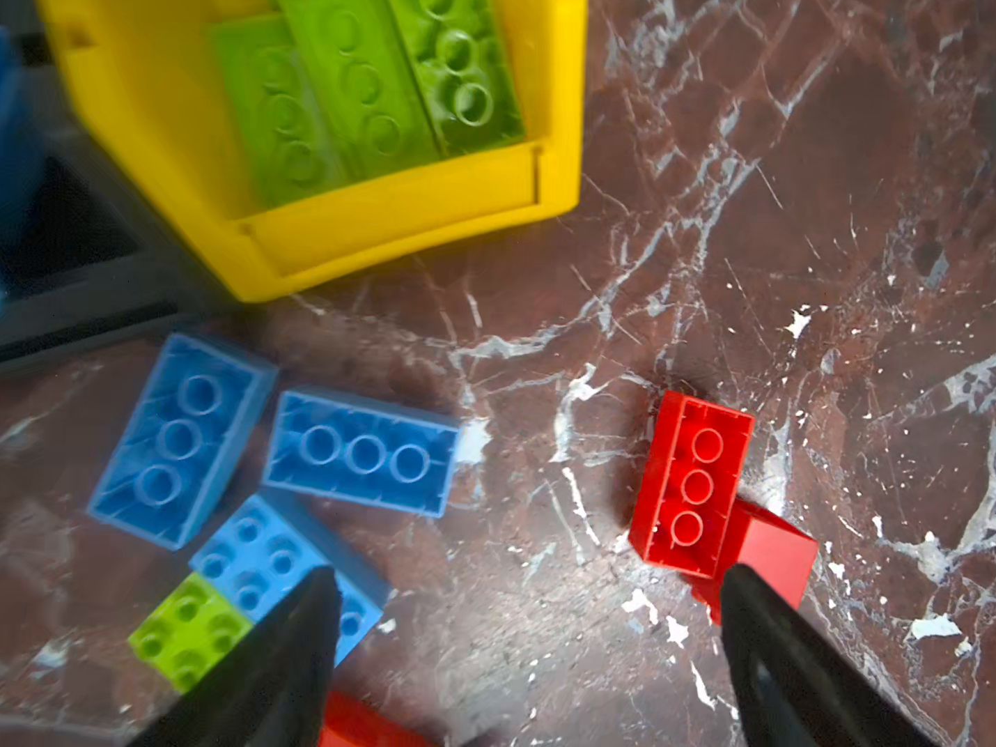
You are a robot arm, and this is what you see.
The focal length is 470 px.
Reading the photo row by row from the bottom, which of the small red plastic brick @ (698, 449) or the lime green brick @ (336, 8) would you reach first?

The small red plastic brick

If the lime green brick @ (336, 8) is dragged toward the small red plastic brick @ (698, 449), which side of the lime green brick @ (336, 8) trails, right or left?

Left

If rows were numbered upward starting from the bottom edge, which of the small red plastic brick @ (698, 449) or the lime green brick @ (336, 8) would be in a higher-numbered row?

The lime green brick

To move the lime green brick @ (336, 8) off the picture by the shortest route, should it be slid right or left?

Left

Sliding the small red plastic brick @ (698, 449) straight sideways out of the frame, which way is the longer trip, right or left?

Left

